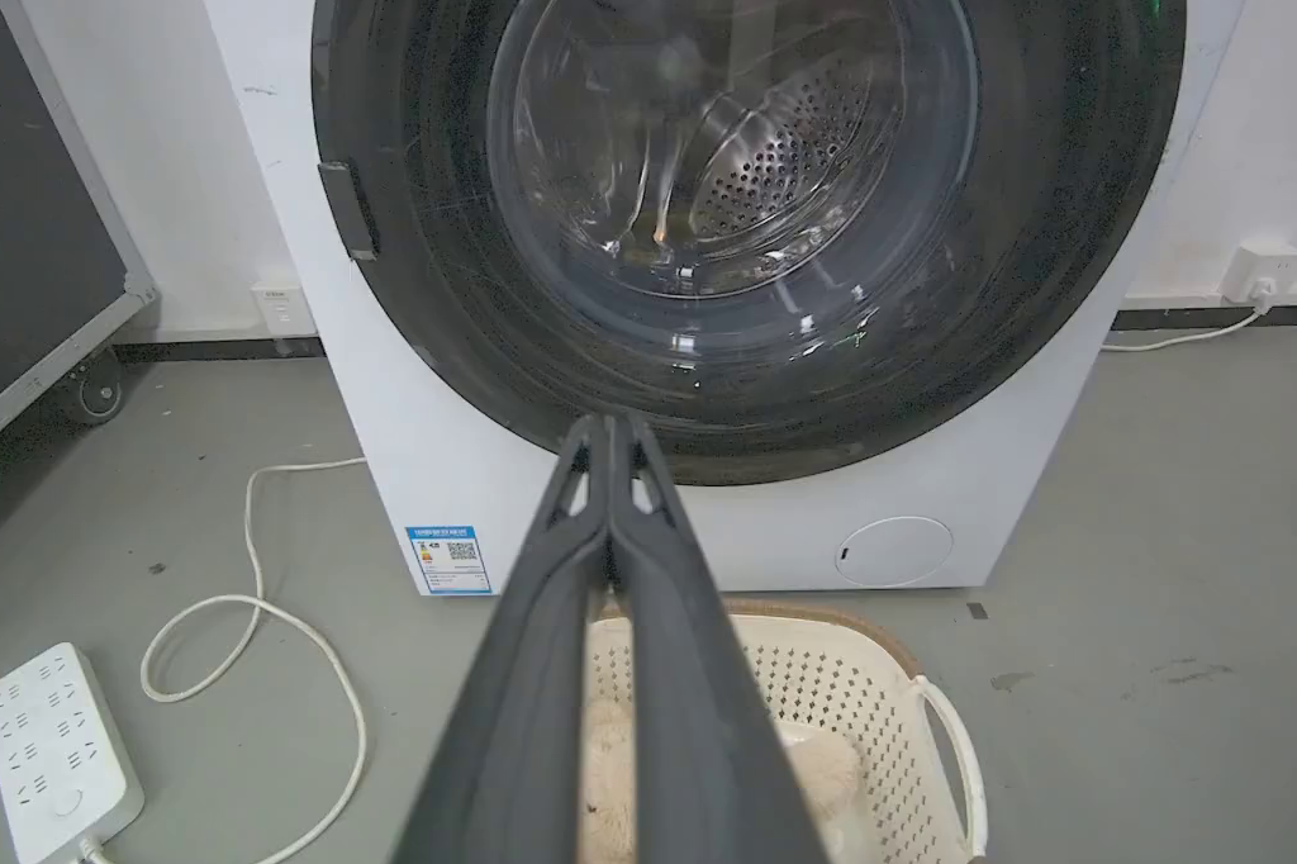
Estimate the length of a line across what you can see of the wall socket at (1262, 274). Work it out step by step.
Real size ≈ 10.8 cm
Opposite edges: (1249, 304), (1277, 241)
Size in pixels = √((1277 − 1249)² + (304 − 241)²) = 69 px
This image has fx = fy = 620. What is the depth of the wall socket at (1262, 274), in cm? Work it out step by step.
Distance = focal length × real size / size in pixels = 620 × 10.8 / 69 = 97.0 cm
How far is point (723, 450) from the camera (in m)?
0.475
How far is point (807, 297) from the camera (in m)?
0.475
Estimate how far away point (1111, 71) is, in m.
0.321
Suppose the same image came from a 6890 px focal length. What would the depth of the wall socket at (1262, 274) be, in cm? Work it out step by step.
Distance = focal length × real size / size in pixels = 6890 × 10.8 / 69 = 1078.4 cm
